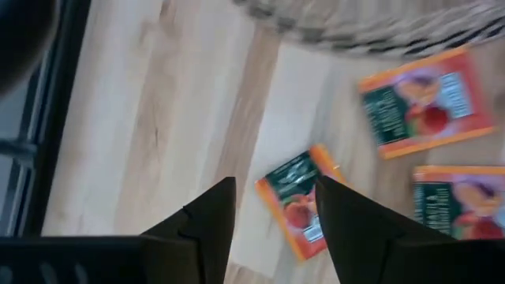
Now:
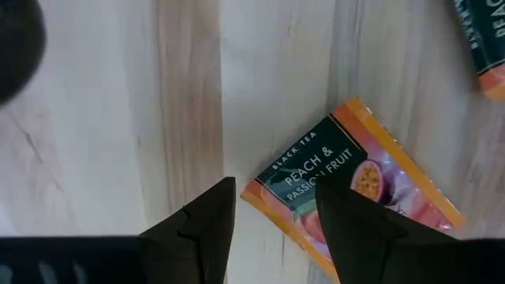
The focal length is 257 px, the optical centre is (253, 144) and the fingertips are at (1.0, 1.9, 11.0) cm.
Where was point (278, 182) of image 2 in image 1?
[275, 182]
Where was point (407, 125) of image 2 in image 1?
[347, 166]
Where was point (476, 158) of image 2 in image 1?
[380, 190]
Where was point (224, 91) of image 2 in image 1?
[260, 131]
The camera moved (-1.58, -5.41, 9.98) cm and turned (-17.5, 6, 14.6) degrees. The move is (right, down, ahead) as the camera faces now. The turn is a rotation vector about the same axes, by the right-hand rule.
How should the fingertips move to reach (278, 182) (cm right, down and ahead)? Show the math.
In image 1: (275, 182)
Lens distortion: small
Without the rotation = (275, 182) rotated by (17.5, -6, -14.6) degrees = (247, 100)
Parallax in y = 100 - 182 = -82 px
Pixels from centre = 100 - 144 = -44 px
Depth = (focal length × move down - pixels from centre × move ahead) / parallax = (257 × (-5.41) - (-44) × 9.98) / (-82) = (-1390.37 - (-439.12)) / (-82) = -951.25 / (-82) = 11.6 cm
Right of the camera = (x - centre x) × depth / focal length = (278 - 253) × 11.6 / 257 = 1.1 cm
Down from the camera = (y - centre y) × depth / focal length = (182 - 144) × 11.6 / 257 = 1.7 cm
From the fingertips = (right, down, depth) - fingertips = (1.1, 1.7, 11.6) - (1.0, 1.9, 11.0) = (0.1, -0.2, 0.6) cm
Between the fingers? maybe
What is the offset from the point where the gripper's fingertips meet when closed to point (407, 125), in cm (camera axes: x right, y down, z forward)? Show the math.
In image 1: (347, 166)
Lens distortion: small
Without the rotation = (347, 166) rotated by (17.5, -6, -14.6) degrees = (313, 66)
Parallax in x = 313 - 407 = -94 px
Pixels from centre = 313 - 253 = 60 px
Depth = (focal length × move right - pixels from centre × move ahead) / parallax = (257 × (-1.58) - 60 × 9.98) / (-94) = (-406.06 - 598.8) / (-94) = -1004.86 / (-94) = 10.7 cm
Right of the camera = (x - centre x) × depth / focal length = (407 - 253) × 10.7 / 257 = 6.4 cm
Down from the camera = (y - centre y) × depth / focal length = (125 - 144) × 10.7 / 257 = -0.8 cm
From the fingertips = (right, down, depth) - fingertips = (6.4, -0.8, 10.7) - (1.0, 1.9, 11.0) = (5.4, -2.7, -0.3) cm
Between the fingers? no
